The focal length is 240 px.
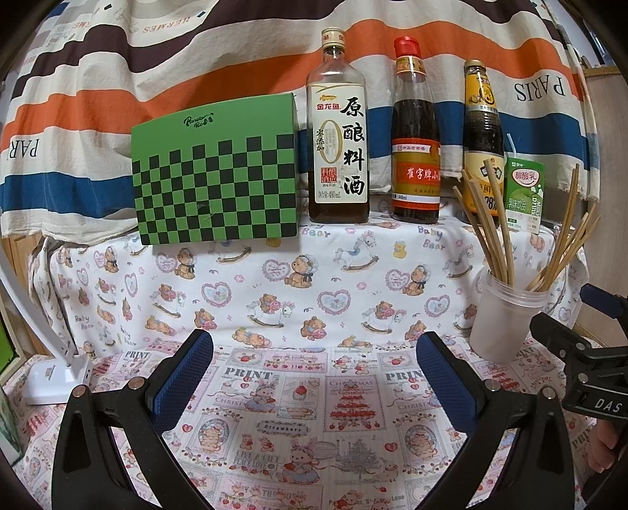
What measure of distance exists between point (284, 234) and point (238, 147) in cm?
8.8

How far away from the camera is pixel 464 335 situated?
27.1 cm

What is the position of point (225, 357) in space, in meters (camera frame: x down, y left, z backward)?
(0.113, 0.103, -0.257)

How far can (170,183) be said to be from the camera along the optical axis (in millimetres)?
191

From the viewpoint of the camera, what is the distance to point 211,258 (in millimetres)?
239

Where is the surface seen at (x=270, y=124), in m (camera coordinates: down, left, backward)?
(-0.115, 0.036, -0.177)

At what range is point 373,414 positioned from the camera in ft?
0.583

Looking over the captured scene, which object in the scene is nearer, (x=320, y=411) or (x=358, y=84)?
(x=320, y=411)

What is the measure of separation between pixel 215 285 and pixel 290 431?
0.552 feet

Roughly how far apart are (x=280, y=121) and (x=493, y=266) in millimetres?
246

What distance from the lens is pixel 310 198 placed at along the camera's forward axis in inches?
10.19

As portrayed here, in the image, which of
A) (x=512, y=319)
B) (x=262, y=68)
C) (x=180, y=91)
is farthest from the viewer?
(x=262, y=68)

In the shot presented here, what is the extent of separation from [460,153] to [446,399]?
0.310 metres

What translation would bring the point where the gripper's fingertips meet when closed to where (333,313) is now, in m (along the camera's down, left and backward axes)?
(0.023, -0.024, -0.135)

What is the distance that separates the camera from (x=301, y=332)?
27.3cm

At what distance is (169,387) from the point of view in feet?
0.206

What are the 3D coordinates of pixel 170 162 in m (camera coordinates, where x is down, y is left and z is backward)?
(-0.093, 0.133, -0.183)

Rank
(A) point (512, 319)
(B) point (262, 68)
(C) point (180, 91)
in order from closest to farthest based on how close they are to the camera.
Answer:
(A) point (512, 319)
(C) point (180, 91)
(B) point (262, 68)

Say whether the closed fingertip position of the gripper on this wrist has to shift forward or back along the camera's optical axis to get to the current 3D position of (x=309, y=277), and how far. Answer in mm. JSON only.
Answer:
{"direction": "forward", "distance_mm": 120}

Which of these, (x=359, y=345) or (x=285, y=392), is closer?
(x=285, y=392)

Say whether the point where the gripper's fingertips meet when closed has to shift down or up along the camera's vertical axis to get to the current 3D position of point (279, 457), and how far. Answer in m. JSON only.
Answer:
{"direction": "down", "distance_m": 0.115}

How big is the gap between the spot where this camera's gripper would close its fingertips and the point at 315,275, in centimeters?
12.1

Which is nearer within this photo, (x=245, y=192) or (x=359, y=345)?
(x=245, y=192)

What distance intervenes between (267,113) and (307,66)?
18.9 cm

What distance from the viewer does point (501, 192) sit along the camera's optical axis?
0.231 metres

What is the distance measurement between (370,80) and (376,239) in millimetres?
201

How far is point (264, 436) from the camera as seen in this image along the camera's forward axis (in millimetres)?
158
